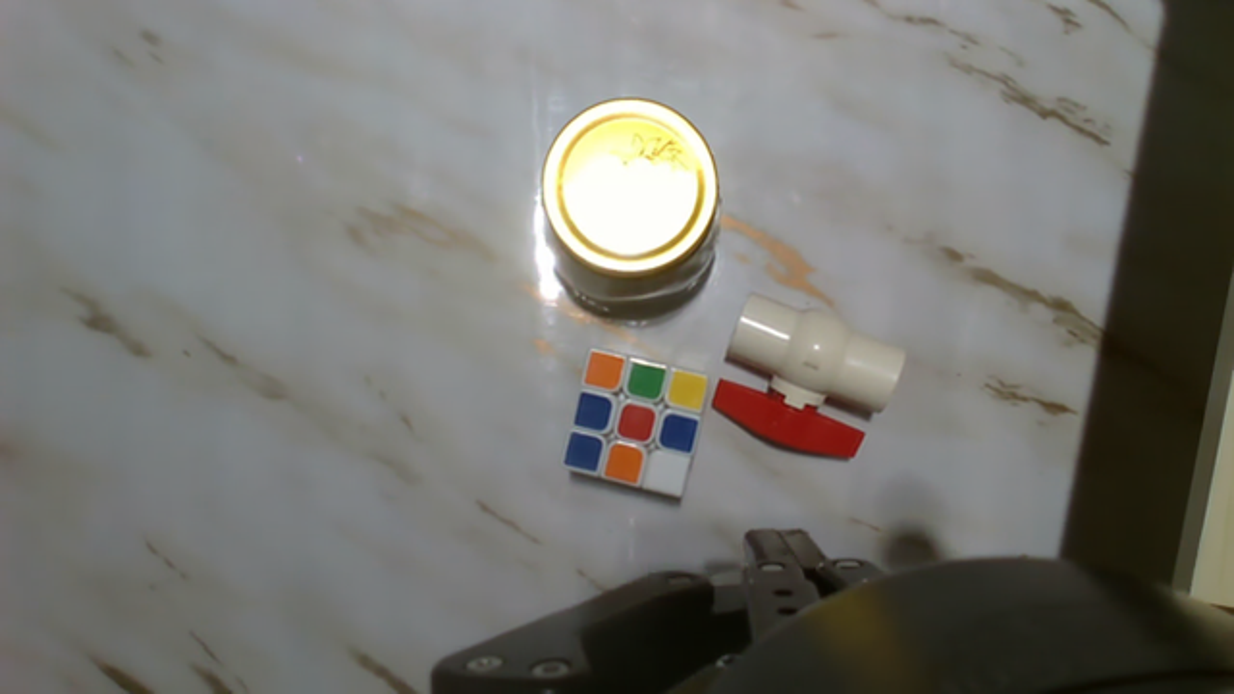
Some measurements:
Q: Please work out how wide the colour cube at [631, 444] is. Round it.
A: ~5 centimeters
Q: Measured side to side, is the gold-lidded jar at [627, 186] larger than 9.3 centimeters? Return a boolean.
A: False
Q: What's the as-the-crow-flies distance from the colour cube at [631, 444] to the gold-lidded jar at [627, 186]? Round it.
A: ~11 centimeters
